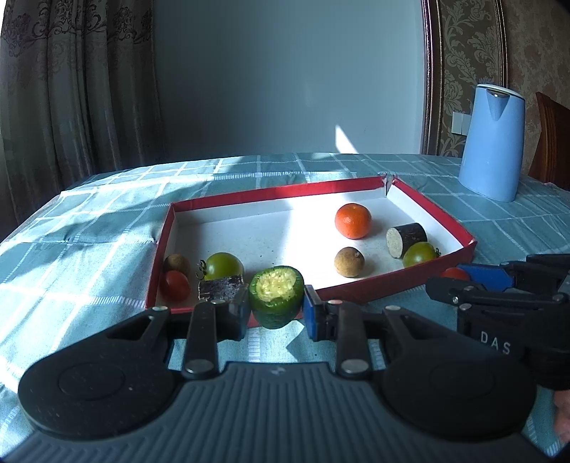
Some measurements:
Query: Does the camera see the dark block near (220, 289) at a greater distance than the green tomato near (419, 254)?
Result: Nope.
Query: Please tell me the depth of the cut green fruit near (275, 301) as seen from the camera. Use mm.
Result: 135
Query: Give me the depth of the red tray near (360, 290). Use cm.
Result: 20.0
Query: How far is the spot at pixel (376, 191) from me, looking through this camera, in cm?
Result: 38.7
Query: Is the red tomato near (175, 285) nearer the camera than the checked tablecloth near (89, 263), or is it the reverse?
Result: red tomato
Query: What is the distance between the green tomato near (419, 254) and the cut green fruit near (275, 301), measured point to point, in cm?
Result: 16.4
